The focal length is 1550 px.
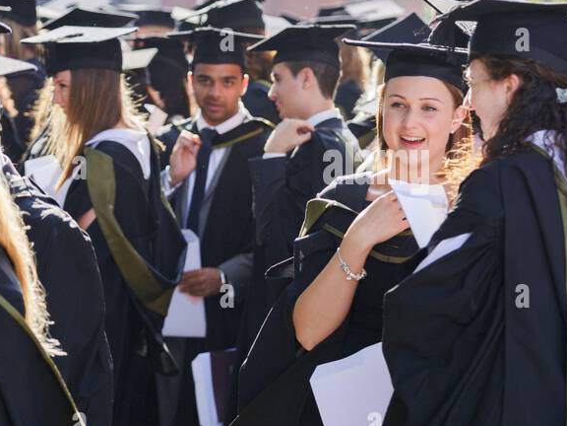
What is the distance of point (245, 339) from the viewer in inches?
247

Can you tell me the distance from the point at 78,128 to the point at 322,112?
1.14 metres

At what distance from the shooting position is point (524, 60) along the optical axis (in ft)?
12.4

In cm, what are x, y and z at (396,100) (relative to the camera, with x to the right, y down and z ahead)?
(33, -33, 457)

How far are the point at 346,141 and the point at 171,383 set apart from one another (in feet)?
4.58

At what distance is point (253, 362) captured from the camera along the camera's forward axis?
4556 mm

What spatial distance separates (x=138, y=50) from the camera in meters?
8.19

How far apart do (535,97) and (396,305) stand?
0.61 meters

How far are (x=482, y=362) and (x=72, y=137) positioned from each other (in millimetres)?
3085

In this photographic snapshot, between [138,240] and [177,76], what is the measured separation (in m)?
3.09

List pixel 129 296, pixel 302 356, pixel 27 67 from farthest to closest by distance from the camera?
1. pixel 129 296
2. pixel 302 356
3. pixel 27 67

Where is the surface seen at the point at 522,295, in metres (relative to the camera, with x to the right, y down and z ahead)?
(0.55, 0.19, 3.55)

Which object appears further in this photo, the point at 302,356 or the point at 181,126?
the point at 181,126

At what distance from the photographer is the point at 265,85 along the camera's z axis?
908 cm

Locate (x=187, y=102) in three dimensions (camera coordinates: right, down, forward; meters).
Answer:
(-0.59, -0.69, 9.67)

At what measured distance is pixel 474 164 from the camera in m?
3.77

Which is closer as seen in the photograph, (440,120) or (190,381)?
(440,120)

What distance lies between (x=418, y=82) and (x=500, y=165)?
3.14 ft

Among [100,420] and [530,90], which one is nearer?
[530,90]

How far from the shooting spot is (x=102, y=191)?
6.23 meters

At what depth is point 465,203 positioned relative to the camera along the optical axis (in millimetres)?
3649

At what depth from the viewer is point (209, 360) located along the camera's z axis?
631 centimetres

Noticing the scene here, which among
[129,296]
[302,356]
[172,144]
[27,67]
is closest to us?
[27,67]
